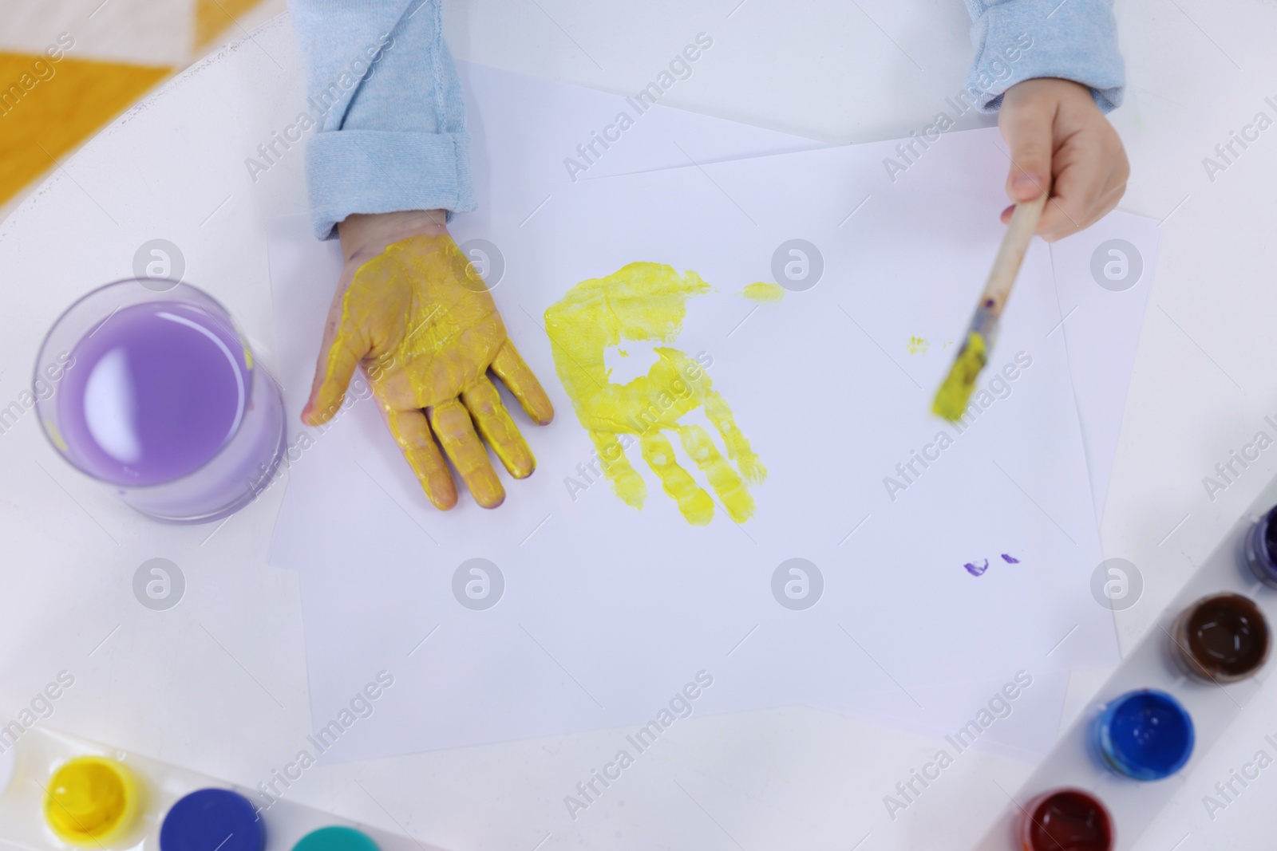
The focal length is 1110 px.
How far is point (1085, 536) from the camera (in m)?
0.44
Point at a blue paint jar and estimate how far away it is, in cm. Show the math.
Position in the image: (1143, 735)
Edge pixels: (1091, 735), (1193, 734)
Span in the image = √((1193 - 1091)² + (735 - 734)²) = 102 px
Actual span ≈ 3.8 cm
Depth = focal length · actual span / span in the image = 1110 · 3.8 / 102 = 41.4 cm
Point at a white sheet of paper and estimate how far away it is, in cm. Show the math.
Position in the image: (821, 489)
Edge pixels: (304, 597), (1064, 368)
Span in the image = √((1064 - 304)² + (597 - 368)²) = 794 px
Actual span ≈ 31.3 cm
Depth = focal length · actual span / span in the image = 1110 · 31.3 / 794 = 43.8 cm
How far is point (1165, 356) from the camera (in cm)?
45.8
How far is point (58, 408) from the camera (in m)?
0.41
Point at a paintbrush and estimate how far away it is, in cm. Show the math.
Position in the image: (987, 313)
Edge pixels: (944, 417), (1044, 193)
Span in the image = √((1044 - 944)² + (417 - 193)²) = 245 px
Actual span ≈ 8.4 cm
Depth = focal length · actual span / span in the image = 1110 · 8.4 / 245 = 38.1 cm
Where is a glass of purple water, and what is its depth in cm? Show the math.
Position in the image: (160, 401)
Edge pixels: (63, 314), (259, 490)
Span in the image = √((259 - 63)² + (490 - 314)²) = 263 px
Actual span ≈ 9.7 cm
Depth = focal length · actual span / span in the image = 1110 · 9.7 / 263 = 40.9 cm
